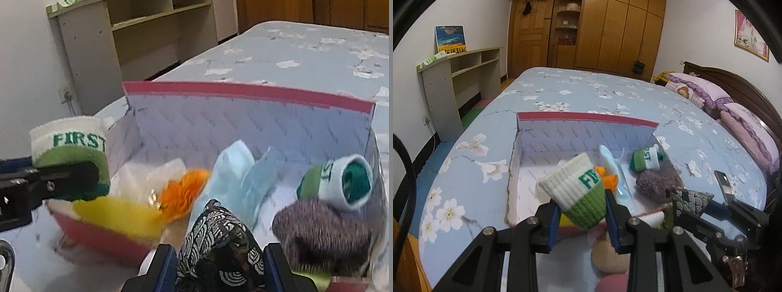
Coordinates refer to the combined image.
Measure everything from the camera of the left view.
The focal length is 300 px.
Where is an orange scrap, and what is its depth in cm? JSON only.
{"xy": [182, 189], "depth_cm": 22.7}
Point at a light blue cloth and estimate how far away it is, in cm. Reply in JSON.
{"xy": [240, 175], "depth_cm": 24.9}
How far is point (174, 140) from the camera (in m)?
0.362
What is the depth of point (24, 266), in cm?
24.1
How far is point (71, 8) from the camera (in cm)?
112.6
